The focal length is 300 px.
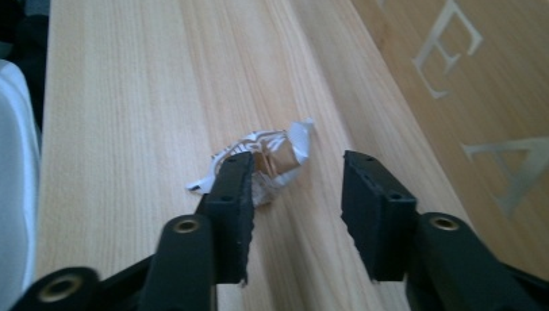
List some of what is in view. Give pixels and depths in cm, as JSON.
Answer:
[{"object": "wrapped packet", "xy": [269, 160], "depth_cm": 10.0}]

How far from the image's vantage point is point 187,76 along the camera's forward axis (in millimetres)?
163

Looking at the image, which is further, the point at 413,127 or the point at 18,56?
the point at 18,56

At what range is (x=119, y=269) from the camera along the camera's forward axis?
12.0 centimetres

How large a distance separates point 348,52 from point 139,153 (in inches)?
4.91

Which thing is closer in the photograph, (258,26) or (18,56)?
(258,26)

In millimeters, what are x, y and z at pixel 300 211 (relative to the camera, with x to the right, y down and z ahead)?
(12, 25, 129)

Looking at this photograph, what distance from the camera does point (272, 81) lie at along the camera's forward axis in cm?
16.0

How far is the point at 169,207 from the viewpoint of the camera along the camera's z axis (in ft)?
0.433

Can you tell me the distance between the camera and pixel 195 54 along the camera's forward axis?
17.0 cm

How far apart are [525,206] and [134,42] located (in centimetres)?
20.4

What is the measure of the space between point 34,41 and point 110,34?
5.60 inches

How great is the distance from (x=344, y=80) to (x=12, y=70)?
10.12 inches

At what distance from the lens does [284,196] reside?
13.2 cm

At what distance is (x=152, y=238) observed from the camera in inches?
4.98

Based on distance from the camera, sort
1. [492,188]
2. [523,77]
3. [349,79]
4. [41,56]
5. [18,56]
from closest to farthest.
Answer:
[523,77] < [492,188] < [349,79] < [41,56] < [18,56]

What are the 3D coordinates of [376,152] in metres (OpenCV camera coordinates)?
(0.049, -0.002, 0.140)

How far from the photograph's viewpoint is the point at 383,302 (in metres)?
0.113
